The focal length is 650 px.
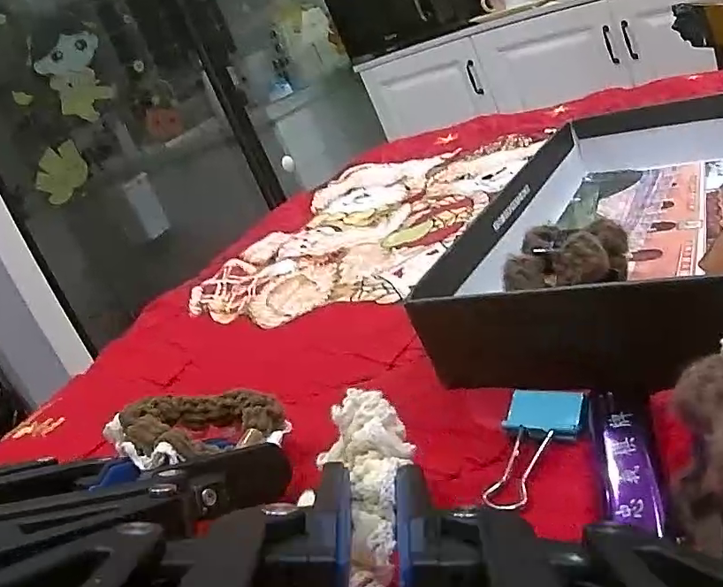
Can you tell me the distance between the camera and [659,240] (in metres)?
0.28

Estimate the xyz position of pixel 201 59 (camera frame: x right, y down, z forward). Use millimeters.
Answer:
(-485, -710, 1872)

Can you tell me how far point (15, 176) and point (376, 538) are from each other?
159.3cm

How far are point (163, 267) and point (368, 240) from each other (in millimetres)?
1423

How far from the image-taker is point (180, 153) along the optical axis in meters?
1.84

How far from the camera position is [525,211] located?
335 millimetres

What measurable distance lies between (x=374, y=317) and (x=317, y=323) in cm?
4.2

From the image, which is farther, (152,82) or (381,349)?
(152,82)

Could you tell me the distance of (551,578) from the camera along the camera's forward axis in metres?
0.07

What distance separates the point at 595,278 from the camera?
0.23m

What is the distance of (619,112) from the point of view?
0.37 meters

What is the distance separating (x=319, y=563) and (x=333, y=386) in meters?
0.22

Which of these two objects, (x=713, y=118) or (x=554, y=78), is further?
(x=554, y=78)

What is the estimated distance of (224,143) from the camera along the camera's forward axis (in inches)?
77.29

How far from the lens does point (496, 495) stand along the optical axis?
0.20m

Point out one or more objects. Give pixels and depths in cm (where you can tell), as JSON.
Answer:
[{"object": "cream lace scrunchie", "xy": [369, 459]}, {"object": "purple packet", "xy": [630, 468], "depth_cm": 17.0}, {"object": "blue binder clip", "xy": [546, 415], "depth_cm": 21.0}, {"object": "open black box", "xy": [643, 326], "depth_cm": 19.3}]

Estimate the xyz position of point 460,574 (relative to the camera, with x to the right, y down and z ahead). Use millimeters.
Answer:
(14, 40, 86)

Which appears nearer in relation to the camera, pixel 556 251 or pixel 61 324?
pixel 556 251
